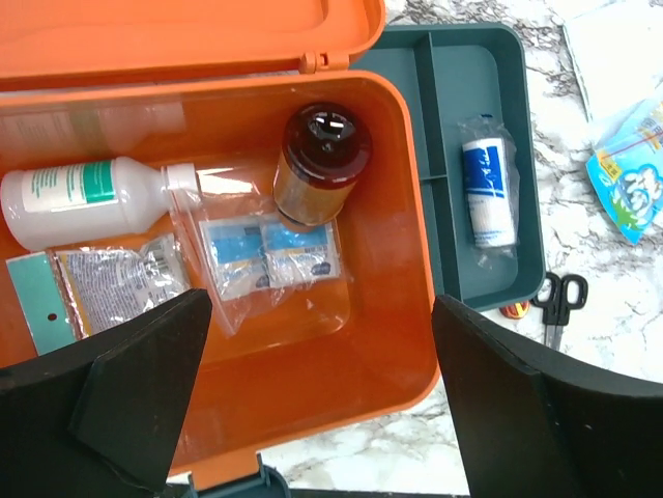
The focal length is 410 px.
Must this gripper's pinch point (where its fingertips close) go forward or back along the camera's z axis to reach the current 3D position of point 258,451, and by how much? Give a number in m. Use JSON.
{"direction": "forward", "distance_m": 0.027}

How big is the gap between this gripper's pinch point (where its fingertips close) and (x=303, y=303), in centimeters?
15.3

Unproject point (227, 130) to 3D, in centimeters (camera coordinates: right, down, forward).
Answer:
(-6.0, -6.9, 22.6)

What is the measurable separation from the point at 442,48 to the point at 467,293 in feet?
0.65

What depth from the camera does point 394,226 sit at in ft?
0.69

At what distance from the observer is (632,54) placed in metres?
0.37

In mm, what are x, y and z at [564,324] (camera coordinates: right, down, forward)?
(209, 64, 366)

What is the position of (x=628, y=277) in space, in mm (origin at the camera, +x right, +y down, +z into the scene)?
(285, 23, 389)

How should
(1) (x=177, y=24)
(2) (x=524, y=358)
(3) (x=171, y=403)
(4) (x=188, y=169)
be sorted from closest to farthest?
(2) (x=524, y=358) < (3) (x=171, y=403) < (1) (x=177, y=24) < (4) (x=188, y=169)

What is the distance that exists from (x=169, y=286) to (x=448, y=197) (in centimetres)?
20.9

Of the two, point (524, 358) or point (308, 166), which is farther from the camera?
point (308, 166)

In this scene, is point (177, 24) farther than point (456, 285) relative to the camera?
No

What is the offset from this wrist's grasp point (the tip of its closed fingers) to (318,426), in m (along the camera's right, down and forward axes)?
(-0.001, 0.059, 0.032)

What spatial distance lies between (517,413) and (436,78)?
29.8 cm

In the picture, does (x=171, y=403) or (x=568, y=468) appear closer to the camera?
(x=568, y=468)

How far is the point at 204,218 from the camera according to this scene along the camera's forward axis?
258 mm

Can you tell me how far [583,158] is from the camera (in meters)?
0.37

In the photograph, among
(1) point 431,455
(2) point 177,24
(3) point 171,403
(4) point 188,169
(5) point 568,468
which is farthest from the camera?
(1) point 431,455

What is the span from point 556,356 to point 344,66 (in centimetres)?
14.2

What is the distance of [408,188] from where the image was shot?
0.624ft

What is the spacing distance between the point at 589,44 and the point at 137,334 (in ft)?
1.40

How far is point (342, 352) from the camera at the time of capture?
26.7 cm

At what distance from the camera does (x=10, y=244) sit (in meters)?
0.24

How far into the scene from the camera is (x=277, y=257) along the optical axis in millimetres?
276

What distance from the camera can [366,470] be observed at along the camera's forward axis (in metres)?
0.33

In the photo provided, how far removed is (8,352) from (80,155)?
117 millimetres

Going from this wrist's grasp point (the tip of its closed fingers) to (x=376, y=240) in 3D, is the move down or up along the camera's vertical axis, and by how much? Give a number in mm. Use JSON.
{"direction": "up", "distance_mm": 27}
